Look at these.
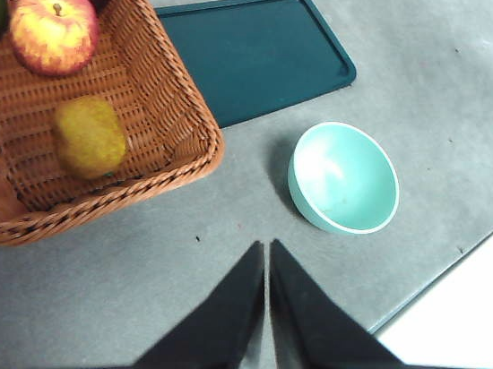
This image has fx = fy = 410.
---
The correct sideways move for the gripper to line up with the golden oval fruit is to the left.
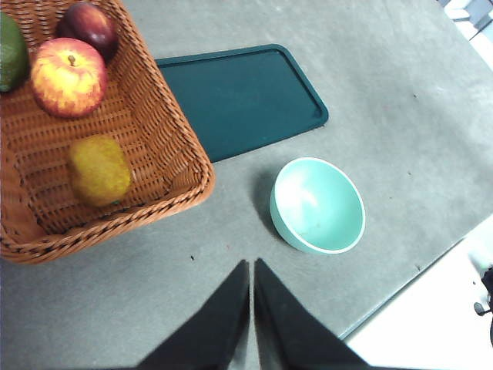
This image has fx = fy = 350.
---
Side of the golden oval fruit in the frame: left.
